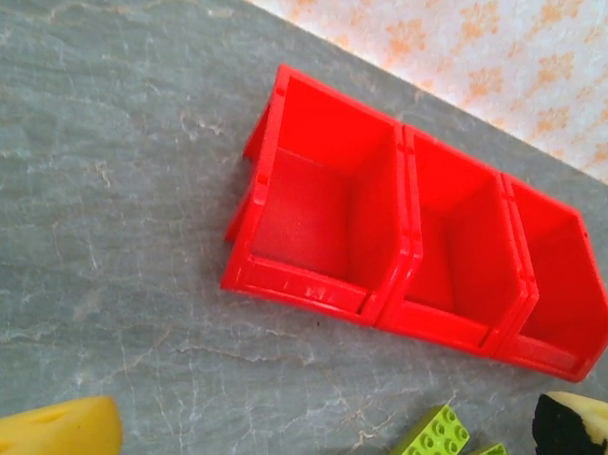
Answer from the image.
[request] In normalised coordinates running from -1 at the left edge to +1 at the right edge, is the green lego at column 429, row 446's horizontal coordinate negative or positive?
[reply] Positive.
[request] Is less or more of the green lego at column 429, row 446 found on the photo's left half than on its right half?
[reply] Less.
